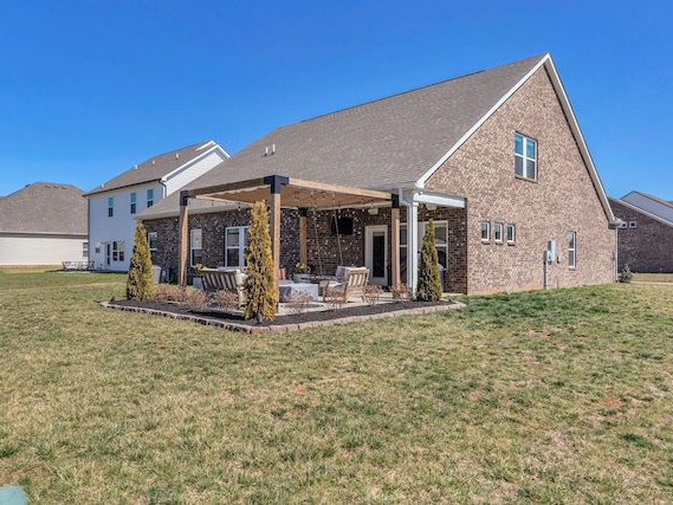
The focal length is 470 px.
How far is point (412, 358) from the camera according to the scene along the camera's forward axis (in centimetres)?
607

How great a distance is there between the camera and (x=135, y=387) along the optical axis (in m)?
4.80

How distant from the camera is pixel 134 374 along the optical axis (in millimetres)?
5251

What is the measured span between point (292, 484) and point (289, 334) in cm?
475

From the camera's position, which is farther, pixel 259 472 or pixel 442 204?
pixel 442 204

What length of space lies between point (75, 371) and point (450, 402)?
4.15 m

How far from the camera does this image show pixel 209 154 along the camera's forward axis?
30926mm

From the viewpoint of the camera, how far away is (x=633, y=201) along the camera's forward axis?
4307 centimetres

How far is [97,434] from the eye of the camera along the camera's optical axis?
11.8 ft

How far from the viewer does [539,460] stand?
3.26 metres

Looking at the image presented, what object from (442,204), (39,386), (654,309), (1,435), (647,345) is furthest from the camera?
(442,204)

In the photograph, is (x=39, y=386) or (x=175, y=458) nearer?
(x=175, y=458)

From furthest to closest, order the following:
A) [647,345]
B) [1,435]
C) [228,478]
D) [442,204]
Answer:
[442,204] → [647,345] → [1,435] → [228,478]

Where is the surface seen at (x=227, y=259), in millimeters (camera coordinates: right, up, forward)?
(-4480, -291, 19244)

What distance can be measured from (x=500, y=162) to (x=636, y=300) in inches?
227

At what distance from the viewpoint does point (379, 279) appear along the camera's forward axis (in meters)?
15.7

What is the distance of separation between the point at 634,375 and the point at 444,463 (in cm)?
354

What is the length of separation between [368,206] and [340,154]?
3414mm

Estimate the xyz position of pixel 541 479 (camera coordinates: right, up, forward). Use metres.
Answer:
(1.31, -1.45, 2.99)

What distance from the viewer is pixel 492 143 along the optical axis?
49.4 feet

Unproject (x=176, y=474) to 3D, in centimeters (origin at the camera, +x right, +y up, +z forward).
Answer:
(-101, -141, 297)

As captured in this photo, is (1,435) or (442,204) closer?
(1,435)

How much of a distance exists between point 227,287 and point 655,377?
7887mm
